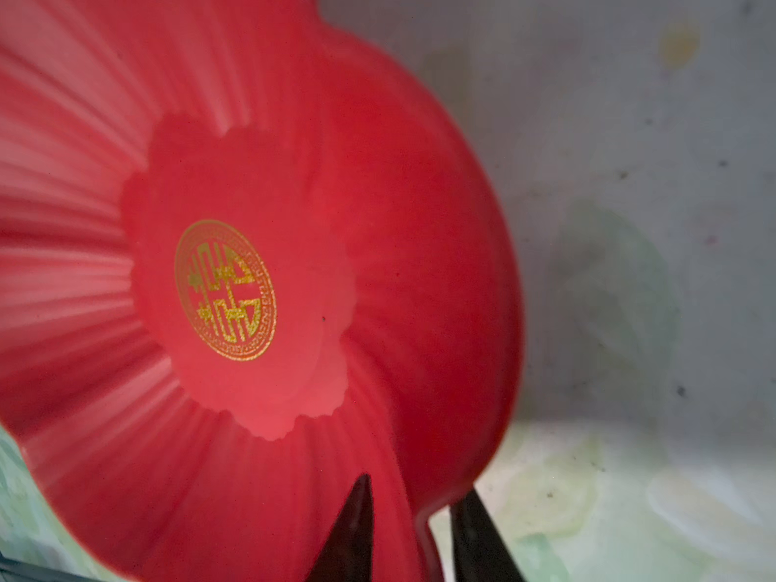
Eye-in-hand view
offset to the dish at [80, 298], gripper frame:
Left by 16.1 centimetres; up by 1.4 centimetres; forward by 8.7 centimetres.
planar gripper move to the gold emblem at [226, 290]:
Left by 7.5 centimetres; up by 2.7 centimetres.
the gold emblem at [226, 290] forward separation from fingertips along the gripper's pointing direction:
6.5 centimetres.
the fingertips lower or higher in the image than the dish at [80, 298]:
Lower.
